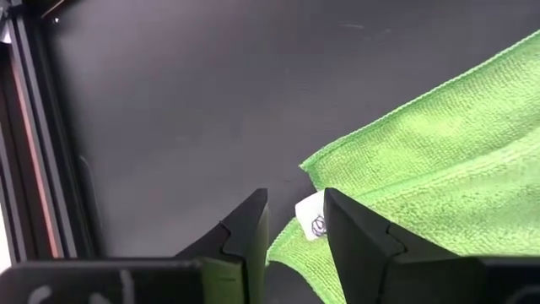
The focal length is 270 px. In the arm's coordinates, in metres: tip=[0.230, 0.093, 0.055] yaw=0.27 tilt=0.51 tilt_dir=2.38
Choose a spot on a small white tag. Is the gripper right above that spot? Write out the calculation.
Small white tag: pixel (317, 230)
Spot straight below the gripper: (316, 194)
Gap right in the picture ≈ 0.005 m
Gap up in the picture ≈ -0.017 m
Picture right, in the arm's axes = (cos(yaw), sin(yaw)) = (cos(0.27), sin(0.27)) = (0.964, 0.267)
Picture up, in the arm's axes = (-sin(yaw), cos(yaw)) = (-0.267, 0.964)
Move = gap right × picture right + gap up × picture up = 0.005 × (0.964, 0.267) + (-0.017) × (-0.267, 0.964) = (0.009, -0.015) m
New position = tip + move = (0.230, 0.093) + (0.009, -0.015) = (0.239, 0.078) m
Length of the move = √(0.009² + (-0.015)²) = 0.017 m
Lined up (within 0.02 m)? 0.017 < 0.02, so yes
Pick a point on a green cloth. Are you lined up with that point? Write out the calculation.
Green cloth: pixel (437, 165)
Spot straight below the gripper: (316, 194)
Gap right in the picture ≈ 0.067 m
Gap up in the picture ≈ 0.016 m
Picture right, in the arm's axes = (cos(yaw), sin(yaw)) = (cos(0.27), sin(0.27)) = (0.964, 0.267)
Picture up, in the arm's axes = (-sin(yaw), cos(yaw)) = (-0.267, 0.964)
Move = gap right × picture right + gap up × picture up = 0.067 × (0.964, 0.267) + 0.016 × (-0.267, 0.964) = (0.060, 0.033) m
New position = tip + move = (0.230, 0.093) + (0.060, 0.033) = (0.290, 0.126) m
Length of the move = √(0.060² + 0.033²) = 0.068 m
Lined up (within 0.02 m)? 0.068 ≥ 0.02, so no
